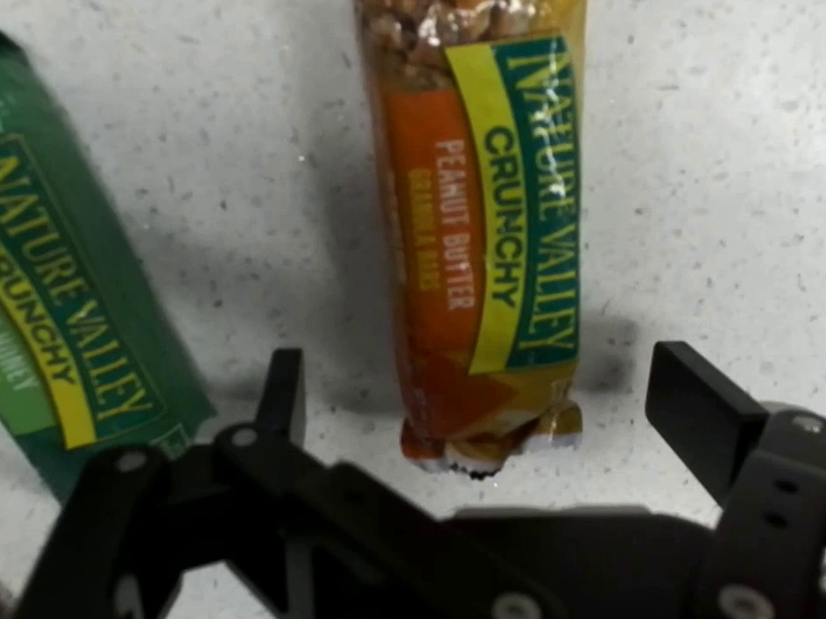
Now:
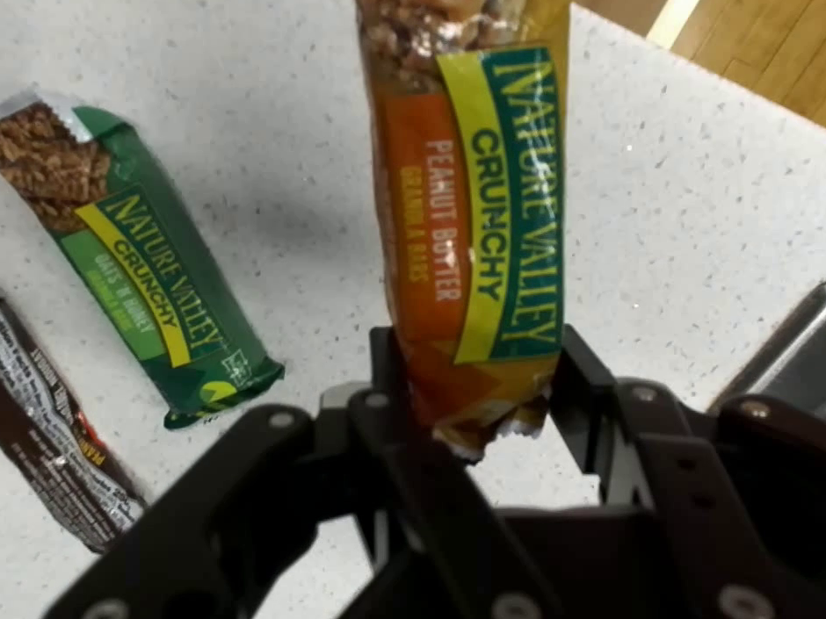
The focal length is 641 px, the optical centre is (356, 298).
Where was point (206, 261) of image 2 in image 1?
[133, 278]
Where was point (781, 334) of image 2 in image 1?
out of view
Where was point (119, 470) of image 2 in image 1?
out of view
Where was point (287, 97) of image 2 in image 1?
[281, 21]
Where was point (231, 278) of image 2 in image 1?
[174, 309]
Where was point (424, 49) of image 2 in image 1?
moved
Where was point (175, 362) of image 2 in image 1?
[71, 440]
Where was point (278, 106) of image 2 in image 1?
[266, 34]
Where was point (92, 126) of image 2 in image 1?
out of view
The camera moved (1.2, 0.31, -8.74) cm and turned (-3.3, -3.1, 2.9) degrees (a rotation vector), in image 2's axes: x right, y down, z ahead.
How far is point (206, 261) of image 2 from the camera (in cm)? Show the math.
In image 1: (133, 278)
Lens distortion: small
Corrected for the turn = (133, 278) rotated by (3.3, 3.1, -2.9) degrees = (169, 252)
Parallax in x = 169 − 206 = -37 px
Pixels from centre = 169 − 356 = -187 px
Depth = (focal length × move right − pixels from centre × move ahead) ÷ parallax = (641 × 1.2 − (-187) × (-8.74)) ÷ (-37) = (769.2 − 1634.38) ÷ (-37) = -865.18 ÷ (-37) = 23.4 cm
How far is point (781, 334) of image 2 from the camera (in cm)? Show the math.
In image 1: out of view, so can't triangulate
Depth by eye ≈ 25.9 cm
